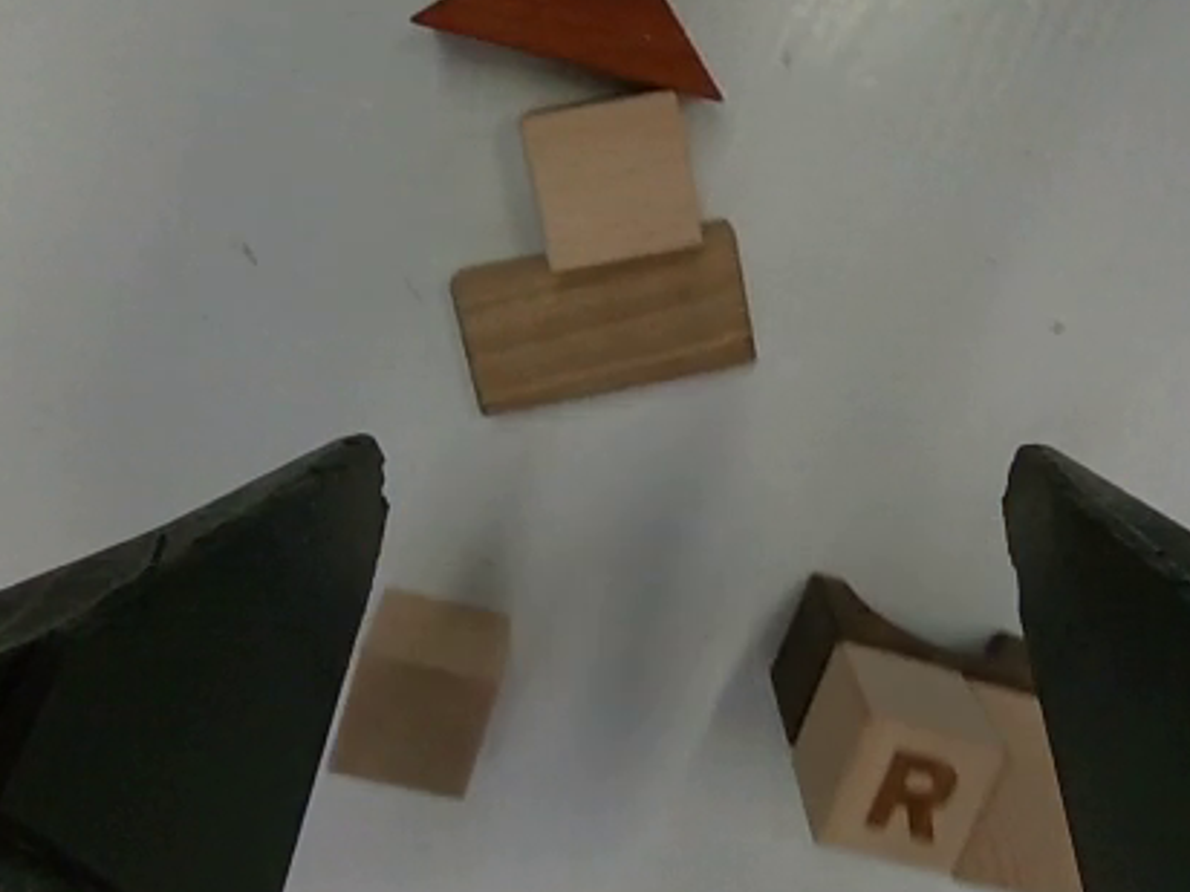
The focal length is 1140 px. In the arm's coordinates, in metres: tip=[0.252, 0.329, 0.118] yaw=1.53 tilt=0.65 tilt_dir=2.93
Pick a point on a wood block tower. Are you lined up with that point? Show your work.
Wood block tower: pixel (605, 220)
Where the gripper would land, going straight down: (655, 317)
Offset right in the image: about -0.010 m
Offset up in the image: about 0.022 m
Image right, in the arm's axes = (cos(yaw), sin(yaw)) = (cos(1.53), sin(1.53)) = (0.041, 0.999)
Image up, in the arm's axes = (-sin(yaw), cos(yaw)) = (-0.999, 0.041)
Move = offset right * image right + offset up * image up = -0.010 * (0.041, 0.999) + 0.022 * (-0.999, 0.041) = (-0.022, -0.009) m
Goal = tip + move = (0.252, 0.329) + (-0.022, -0.009) = (0.230, 0.320) m
Distance to move = sqrt((-0.022)^2 + (-0.009)^2) = 0.024 m
Lined up (within 0.02 m)? 0.024 >= 0.02, so no
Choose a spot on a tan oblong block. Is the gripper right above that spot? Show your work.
Tan oblong block: pixel (605, 318)
Where the gripper would land, going straight down: (655, 317)
Offset right in the image: about -0.010 m
Offset up in the image: about 0.000 m
Image right, in the arm's axes = (cos(yaw), sin(yaw)) = (cos(1.53), sin(1.53)) = (0.041, 0.999)
Image up, in the arm's axes = (-sin(yaw), cos(yaw)) = (-0.999, 0.041)
Move = offset right * image right + offset up * image up = -0.010 * (0.041, 0.999) + 0.000 * (-0.999, 0.041) = (0.000, -0.010) m
Goal = tip + move = (0.252, 0.329) + (0.000, -0.010) = (0.252, 0.319) m
Distance to move = sqrt(0.000^2 + (-0.010)^2) = 0.010 m
Lined up (within 0.02 m)? 0.010 < 0.02, so yes
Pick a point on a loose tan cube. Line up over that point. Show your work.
Loose tan cube: pixel (420, 694)
Where the gripper would land, going straight down: (655, 317)
Offset right in the image: about -0.051 m
Offset up in the image: about -0.076 m
Image right, in the arm's axes = (cos(yaw), sin(yaw)) = (cos(1.53), sin(1.53)) = (0.041, 0.999)
Image up, in the arm's axes = (-sin(yaw), cos(yaw)) = (-0.999, 0.041)
Move = offset right * image right + offset up * image up = -0.051 * (0.041, 0.999) + (-0.076) * (-0.999, 0.041) = (0.074, -0.054) m
Goal = tip + move = (0.252, 0.329) + (0.074, -0.054) = (0.326, 0.275) m
Distance to move = sqrt(0.074^2 + (-0.054)^2) = 0.092 m
Lined up before the move (within 0.02 m)? 0.092 >= 0.02, so no
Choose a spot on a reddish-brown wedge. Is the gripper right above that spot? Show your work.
Reddish-brown wedge: pixel (570, 10)
Where the gripper would land, going straight down: (655, 317)
Offset right in the image: about -0.014 m
Offset up in the image: about 0.060 m
Image right, in the arm's axes = (cos(yaw), sin(yaw)) = (cos(1.53), sin(1.53)) = (0.041, 0.999)
Image up, in the arm's axes = (-sin(yaw), cos(yaw)) = (-0.999, 0.041)
Move = offset right * image right + offset up * image up = -0.014 * (0.041, 0.999) + 0.060 * (-0.999, 0.041) = (-0.061, -0.012) m
Goal = tip + move = (0.252, 0.329) + (-0.061, -0.012) = (0.191, 0.317) m
Distance to move = sqrt((-0.061)^2 + (-0.012)^2) = 0.062 m
Lined up (within 0.02 m)? 0.062 >= 0.02, so no
